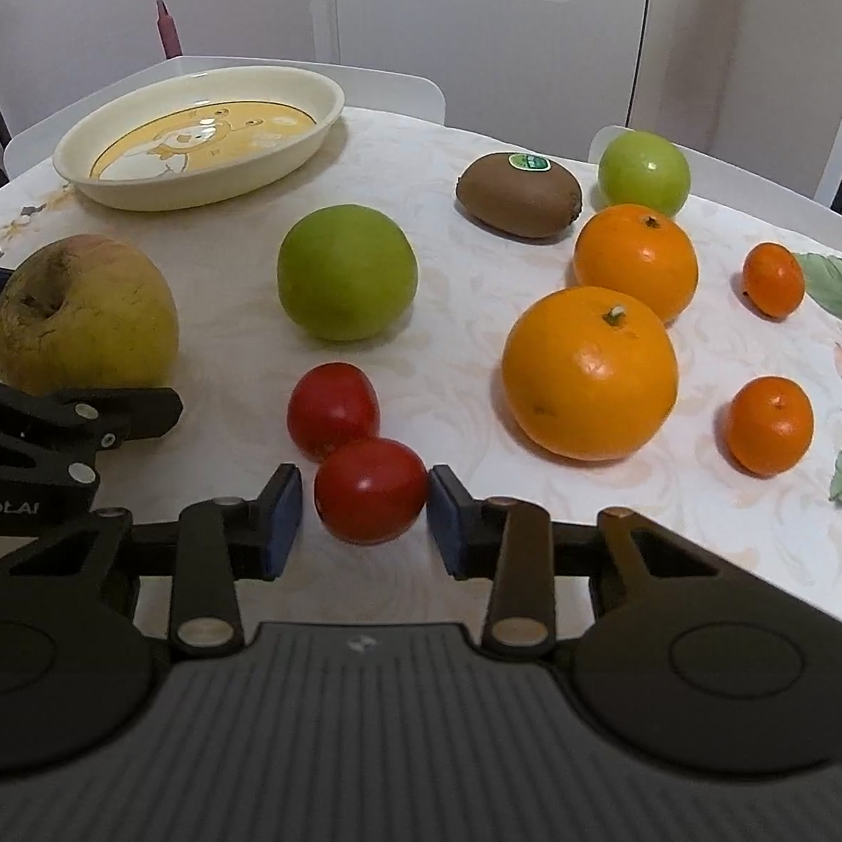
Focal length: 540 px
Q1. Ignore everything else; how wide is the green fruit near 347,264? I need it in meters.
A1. ~0.052 meters.

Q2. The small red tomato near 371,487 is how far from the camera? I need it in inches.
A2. ~5.6 inches.

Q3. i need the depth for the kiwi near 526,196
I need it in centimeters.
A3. ~24.4 centimeters.

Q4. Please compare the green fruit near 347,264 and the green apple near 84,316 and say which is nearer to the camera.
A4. The green apple.

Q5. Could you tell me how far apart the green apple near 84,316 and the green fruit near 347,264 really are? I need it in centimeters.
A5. ~9.1 centimeters.

